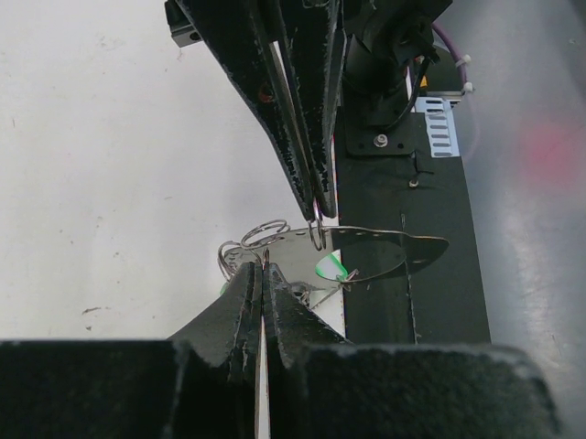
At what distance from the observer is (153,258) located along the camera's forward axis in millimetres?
371

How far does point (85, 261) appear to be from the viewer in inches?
14.41

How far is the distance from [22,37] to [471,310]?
22.27 inches

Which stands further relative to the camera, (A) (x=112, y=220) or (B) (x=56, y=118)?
(B) (x=56, y=118)

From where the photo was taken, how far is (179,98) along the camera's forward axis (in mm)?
425

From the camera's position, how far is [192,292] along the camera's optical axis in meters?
0.36

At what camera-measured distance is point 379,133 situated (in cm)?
41.9

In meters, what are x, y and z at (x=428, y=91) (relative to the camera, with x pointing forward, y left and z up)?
(0.448, -0.149, 0.142)

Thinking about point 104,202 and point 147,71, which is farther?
point 147,71

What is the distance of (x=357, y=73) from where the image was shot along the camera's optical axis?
0.40m

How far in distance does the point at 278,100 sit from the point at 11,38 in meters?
0.48

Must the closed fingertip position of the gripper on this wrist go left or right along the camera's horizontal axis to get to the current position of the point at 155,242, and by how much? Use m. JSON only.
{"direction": "left", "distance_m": 0.122}

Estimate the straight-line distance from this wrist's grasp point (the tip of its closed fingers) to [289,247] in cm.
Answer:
23.5

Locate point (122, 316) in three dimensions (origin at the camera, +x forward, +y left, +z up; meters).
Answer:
(0.354, 0.157, -0.089)

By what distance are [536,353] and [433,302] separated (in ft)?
0.32

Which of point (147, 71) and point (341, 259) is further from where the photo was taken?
point (147, 71)

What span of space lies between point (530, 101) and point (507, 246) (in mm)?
173

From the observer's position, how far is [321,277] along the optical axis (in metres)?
0.38

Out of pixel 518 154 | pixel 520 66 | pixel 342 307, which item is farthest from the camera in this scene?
pixel 520 66

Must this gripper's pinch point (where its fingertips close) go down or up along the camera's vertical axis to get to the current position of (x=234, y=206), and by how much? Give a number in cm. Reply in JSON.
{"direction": "up", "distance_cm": 3.3}

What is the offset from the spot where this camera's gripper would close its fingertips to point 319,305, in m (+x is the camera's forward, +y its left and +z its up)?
(0.220, -0.035, -0.059)

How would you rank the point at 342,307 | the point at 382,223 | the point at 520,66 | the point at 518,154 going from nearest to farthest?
1. the point at 342,307
2. the point at 382,223
3. the point at 518,154
4. the point at 520,66

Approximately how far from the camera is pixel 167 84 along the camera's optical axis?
0.43 m

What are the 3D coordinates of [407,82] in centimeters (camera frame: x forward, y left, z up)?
(44.7, -12.6, 15.1)

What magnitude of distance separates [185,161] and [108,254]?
4.70 inches

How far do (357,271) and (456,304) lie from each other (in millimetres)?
95

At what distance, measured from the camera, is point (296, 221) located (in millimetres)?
392
